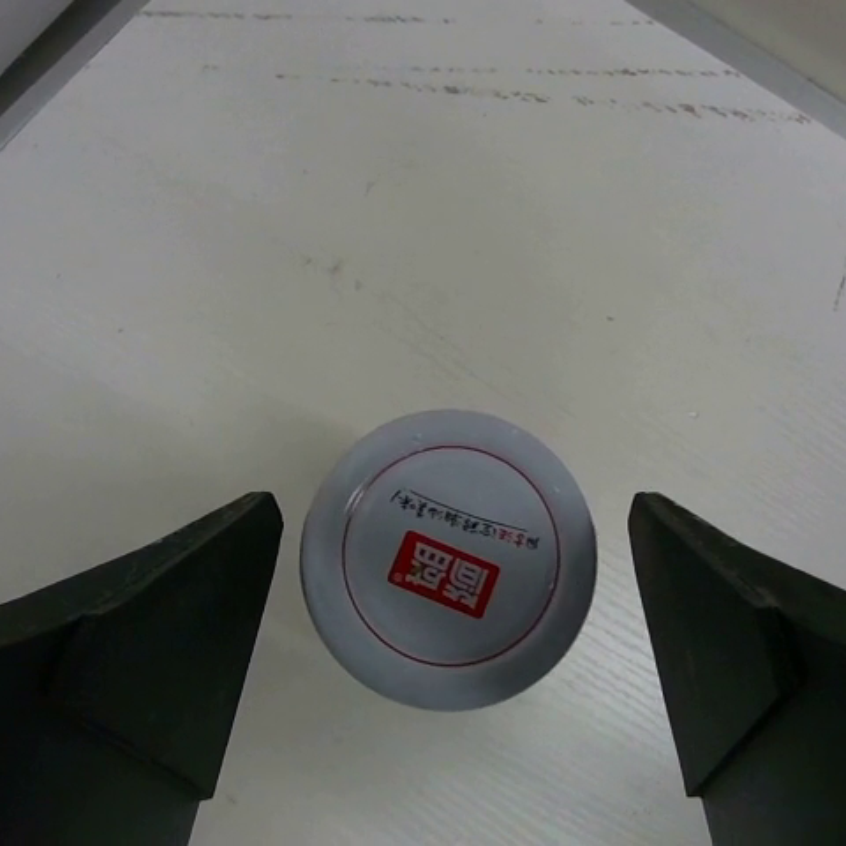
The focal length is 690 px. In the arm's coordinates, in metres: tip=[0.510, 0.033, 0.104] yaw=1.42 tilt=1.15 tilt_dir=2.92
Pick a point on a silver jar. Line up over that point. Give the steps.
Silver jar: pixel (448, 557)
Going straight down, the gripper lands at: (451, 509)
Error right in the image ≈ -0.001 m
Error up in the image ≈ -0.011 m
Image right, in the arm's axes = (cos(yaw), sin(yaw)) = (cos(1.42), sin(1.42)) = (0.150, 0.989)
Image up, in the arm's axes = (-sin(yaw), cos(yaw)) = (-0.989, 0.150)
Move = error right × image right + error up × image up = -0.001 × (0.150, 0.989) + (-0.011) × (-0.989, 0.150) = (0.011, -0.003) m
Target = tip + move = (0.510, 0.033) + (0.011, -0.003) = (0.521, 0.030) m
Distance to move = √(0.011² + (-0.003)²) = 0.011 m
Already lined up (within 0.02 m)? 0.011 < 0.02, so yes
